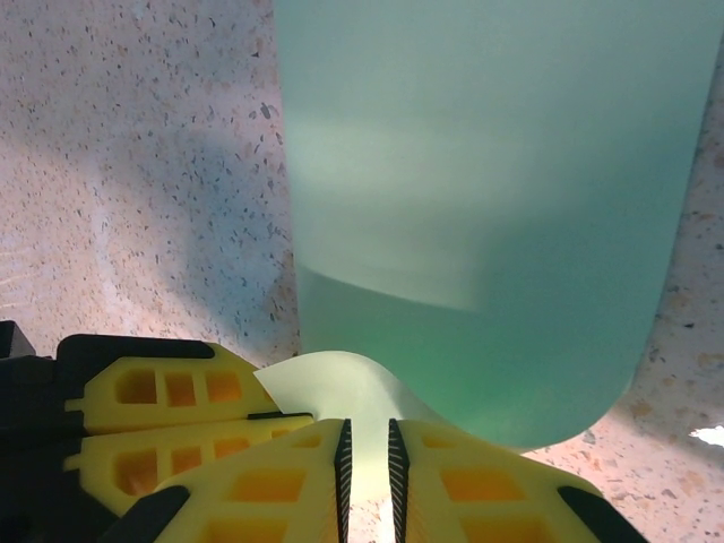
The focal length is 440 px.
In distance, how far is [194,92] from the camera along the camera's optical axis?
0.496ft

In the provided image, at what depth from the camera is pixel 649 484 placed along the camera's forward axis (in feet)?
0.313

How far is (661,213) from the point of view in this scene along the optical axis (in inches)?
3.20

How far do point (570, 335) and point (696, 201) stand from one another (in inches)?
1.39

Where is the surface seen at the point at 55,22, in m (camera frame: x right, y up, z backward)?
(-0.136, 0.112, -0.194)

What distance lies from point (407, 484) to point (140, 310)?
0.190 m

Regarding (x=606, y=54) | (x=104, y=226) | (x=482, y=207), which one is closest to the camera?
(x=606, y=54)

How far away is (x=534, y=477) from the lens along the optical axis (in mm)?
64

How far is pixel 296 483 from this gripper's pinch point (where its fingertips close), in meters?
0.030

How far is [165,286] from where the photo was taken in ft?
0.649

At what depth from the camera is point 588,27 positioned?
80mm

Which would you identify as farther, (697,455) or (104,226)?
(104,226)

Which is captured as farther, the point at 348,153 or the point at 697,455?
the point at 348,153

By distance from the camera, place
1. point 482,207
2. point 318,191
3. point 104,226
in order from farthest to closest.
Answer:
point 104,226, point 318,191, point 482,207

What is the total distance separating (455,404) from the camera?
0.396 feet

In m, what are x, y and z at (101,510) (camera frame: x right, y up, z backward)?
(-0.055, -0.049, -0.092)

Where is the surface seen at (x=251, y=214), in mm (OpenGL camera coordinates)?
(-38, 21, -150)

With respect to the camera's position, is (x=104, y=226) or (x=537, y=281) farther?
(x=104, y=226)

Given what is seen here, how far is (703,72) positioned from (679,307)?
0.041 metres

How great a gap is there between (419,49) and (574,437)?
0.317ft

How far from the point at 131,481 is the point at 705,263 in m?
0.131

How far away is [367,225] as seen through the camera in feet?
0.401

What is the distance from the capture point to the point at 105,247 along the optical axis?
0.224 meters

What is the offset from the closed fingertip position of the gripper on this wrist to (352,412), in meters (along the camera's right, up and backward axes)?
(-0.005, -0.008, -0.044)

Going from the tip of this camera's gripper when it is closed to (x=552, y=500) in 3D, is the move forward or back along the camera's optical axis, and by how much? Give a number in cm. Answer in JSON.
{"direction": "back", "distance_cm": 3.5}

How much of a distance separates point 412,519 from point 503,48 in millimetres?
89

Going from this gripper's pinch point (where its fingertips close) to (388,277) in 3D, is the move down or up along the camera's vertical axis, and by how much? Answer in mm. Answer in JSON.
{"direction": "up", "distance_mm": 34}
